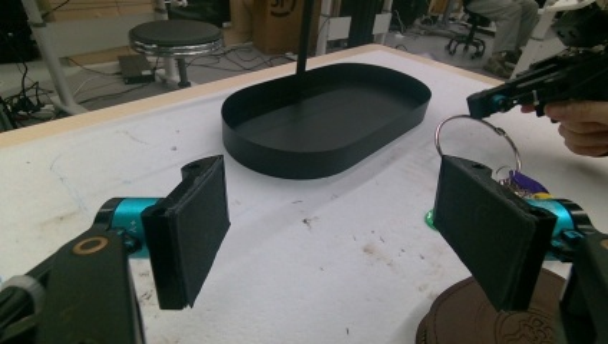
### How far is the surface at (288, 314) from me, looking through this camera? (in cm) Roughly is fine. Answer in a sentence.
The surface at (288, 314) has a depth from the camera of 18cm.

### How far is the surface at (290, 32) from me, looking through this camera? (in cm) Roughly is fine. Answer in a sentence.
The surface at (290, 32) has a depth from the camera of 253cm.

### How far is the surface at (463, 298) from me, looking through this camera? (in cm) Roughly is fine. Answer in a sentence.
The surface at (463, 298) has a depth from the camera of 17cm.

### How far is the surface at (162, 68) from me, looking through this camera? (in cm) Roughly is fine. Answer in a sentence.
The surface at (162, 68) has a depth from the camera of 197cm.

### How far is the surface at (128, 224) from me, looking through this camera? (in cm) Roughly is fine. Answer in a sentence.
The surface at (128, 224) has a depth from the camera of 8cm.

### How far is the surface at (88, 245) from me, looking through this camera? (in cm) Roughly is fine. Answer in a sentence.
The surface at (88, 245) has a depth from the camera of 6cm.

